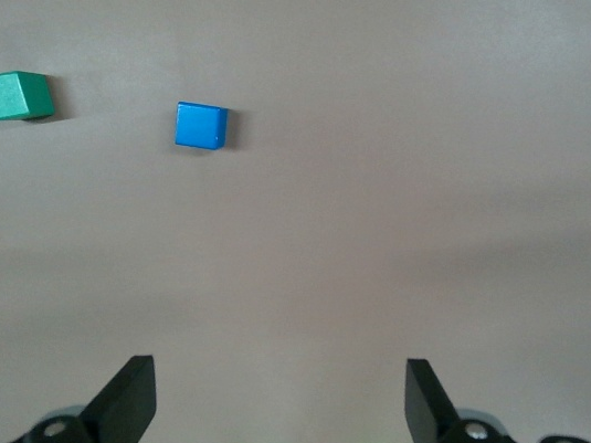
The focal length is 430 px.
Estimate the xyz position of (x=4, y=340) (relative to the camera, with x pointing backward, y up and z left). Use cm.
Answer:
(-63.6, -17.3, 42.1)

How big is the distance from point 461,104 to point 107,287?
0.531m

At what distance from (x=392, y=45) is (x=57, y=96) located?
42.2cm

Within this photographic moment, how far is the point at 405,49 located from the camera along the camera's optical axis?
19.92 inches

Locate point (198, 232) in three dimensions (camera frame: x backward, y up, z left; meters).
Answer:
(-0.578, -0.014, 0.129)

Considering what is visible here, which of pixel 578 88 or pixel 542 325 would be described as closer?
pixel 578 88

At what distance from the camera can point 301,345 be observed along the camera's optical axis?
610 millimetres

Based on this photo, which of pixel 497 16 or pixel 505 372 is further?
pixel 505 372

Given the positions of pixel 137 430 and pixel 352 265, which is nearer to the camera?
pixel 137 430

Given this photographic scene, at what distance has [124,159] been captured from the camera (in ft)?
1.838

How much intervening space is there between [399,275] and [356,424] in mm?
244

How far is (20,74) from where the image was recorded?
500mm

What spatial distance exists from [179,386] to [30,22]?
20.49 inches

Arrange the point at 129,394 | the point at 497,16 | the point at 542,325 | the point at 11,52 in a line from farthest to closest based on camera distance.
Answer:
the point at 542,325 > the point at 11,52 > the point at 497,16 > the point at 129,394

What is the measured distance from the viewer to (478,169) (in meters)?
0.535

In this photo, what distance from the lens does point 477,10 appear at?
19.31 inches

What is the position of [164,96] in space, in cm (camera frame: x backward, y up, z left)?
(-53.7, 15.6, 16.4)

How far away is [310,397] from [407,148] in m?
0.382

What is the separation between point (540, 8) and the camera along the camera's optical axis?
19.11 inches

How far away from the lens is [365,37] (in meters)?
0.506

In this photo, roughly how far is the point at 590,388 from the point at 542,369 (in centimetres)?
7.9

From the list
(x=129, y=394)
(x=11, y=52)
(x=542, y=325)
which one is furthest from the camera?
(x=542, y=325)

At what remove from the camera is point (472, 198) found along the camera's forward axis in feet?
1.787
